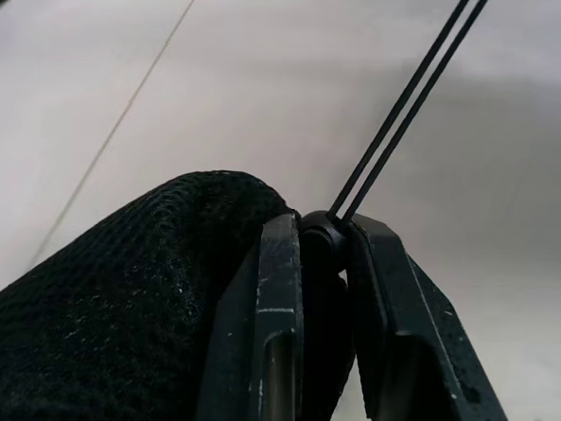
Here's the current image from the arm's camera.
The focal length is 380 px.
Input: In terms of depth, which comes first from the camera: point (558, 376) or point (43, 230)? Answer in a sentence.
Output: The closer one is point (558, 376).
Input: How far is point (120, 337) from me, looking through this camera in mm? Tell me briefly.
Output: Depth: 76 millimeters.
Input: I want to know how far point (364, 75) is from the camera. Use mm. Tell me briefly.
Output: Depth: 167 millimeters.
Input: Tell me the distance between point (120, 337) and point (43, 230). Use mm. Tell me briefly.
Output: Roughly 105 millimeters in a straight line.
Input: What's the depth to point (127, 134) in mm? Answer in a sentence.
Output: The depth is 178 millimeters.
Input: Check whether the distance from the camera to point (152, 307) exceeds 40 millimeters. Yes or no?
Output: Yes.
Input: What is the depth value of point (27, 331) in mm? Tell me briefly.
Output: Looks like 79 millimeters.
